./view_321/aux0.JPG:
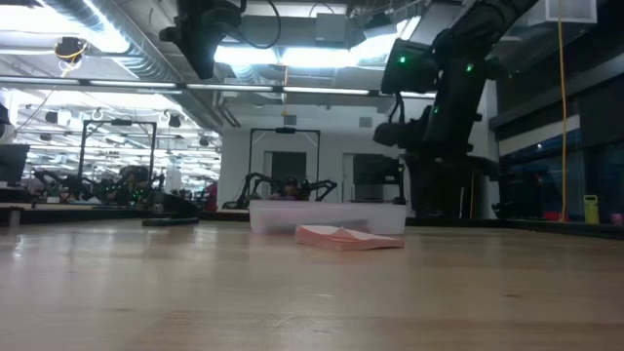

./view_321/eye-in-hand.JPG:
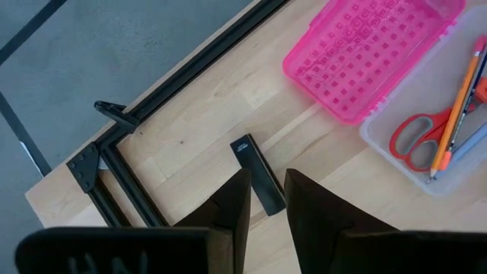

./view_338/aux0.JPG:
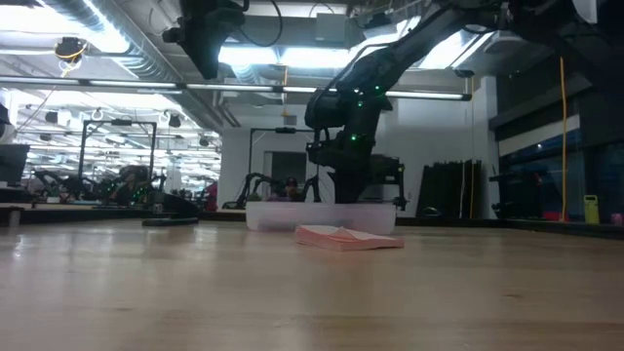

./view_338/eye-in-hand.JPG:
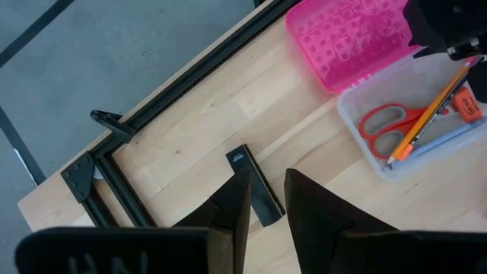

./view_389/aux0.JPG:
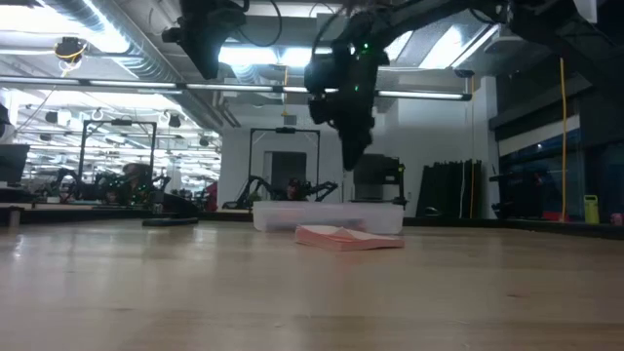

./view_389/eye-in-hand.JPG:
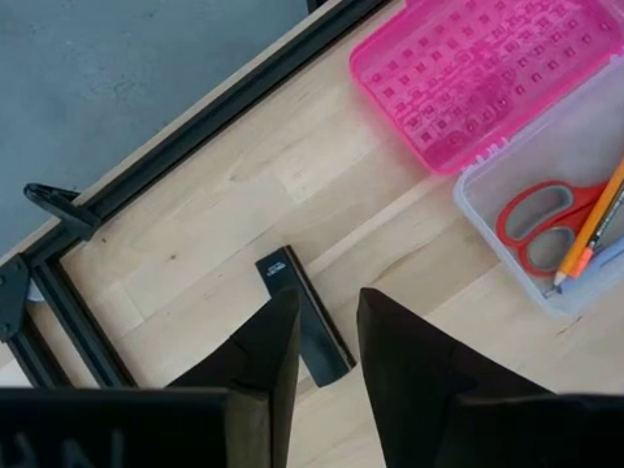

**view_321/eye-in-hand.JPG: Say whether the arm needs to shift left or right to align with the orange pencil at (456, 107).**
Relative to the gripper, the orange pencil at (456, 107) is on the right.

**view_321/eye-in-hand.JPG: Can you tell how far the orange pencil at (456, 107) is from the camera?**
The orange pencil at (456, 107) sits 32.8 cm from the camera.

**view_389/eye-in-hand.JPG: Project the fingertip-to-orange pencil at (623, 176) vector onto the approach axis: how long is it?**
Moving straight along its axis, the tool tip reaches the level of the orange pencil at (623, 176) after 24.0 cm.

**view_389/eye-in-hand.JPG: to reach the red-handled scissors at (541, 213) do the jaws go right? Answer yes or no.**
Yes

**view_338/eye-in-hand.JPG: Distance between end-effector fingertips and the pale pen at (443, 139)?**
Straight-line range from the fingertips to the pale pen at (443, 139): 35.8 cm.

